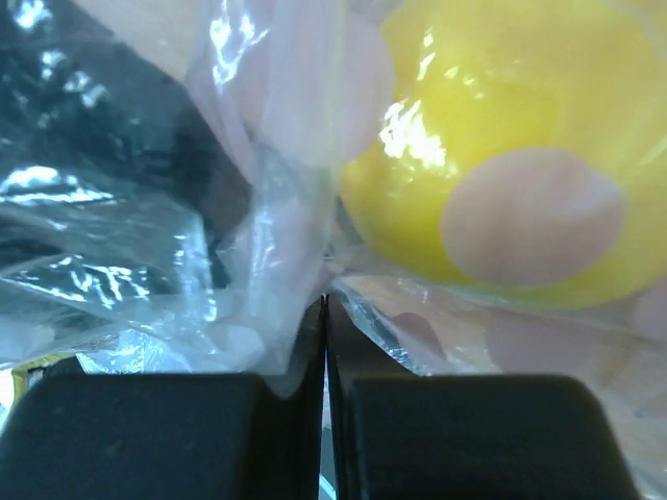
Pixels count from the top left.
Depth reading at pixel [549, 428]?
About 3.0 cm
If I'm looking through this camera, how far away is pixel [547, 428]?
About 3.0 cm
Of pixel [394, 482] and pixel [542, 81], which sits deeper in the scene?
Pixel [542, 81]
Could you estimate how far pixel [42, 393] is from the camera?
About 3.3 cm
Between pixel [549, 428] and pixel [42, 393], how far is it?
About 4.1 cm
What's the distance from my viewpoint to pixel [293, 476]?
About 6.1 cm
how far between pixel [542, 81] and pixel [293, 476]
About 9.4 cm
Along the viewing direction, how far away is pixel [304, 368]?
About 7.8 cm
